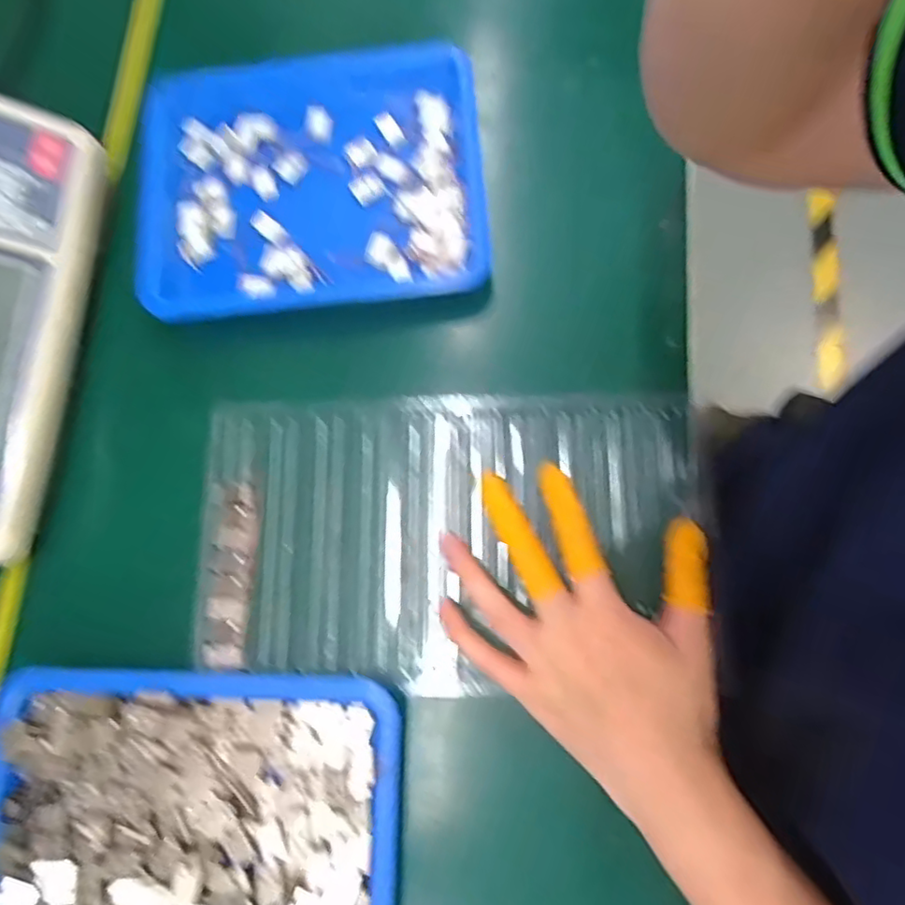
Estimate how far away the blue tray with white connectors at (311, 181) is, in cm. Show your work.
Opposite edges: (138, 181), (484, 181)
Real size ≈ 22.4 cm
Size in pixels = 484 − 138 = 346 px
Focal length ≈ 620 px
Depth = focal length × real size ÷ size in pixels = 620 × 22.4 ÷ 346 = 40.1 cm
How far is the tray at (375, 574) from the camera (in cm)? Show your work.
Opposite edges: (202, 505), (699, 505)
Real size ≈ 28.5 cm
Size in pixels = 699 − 202 = 497 px
Depth = focal length × real size ÷ size in pixels = 620 × 28.5 ÷ 497 = 35.6 cm
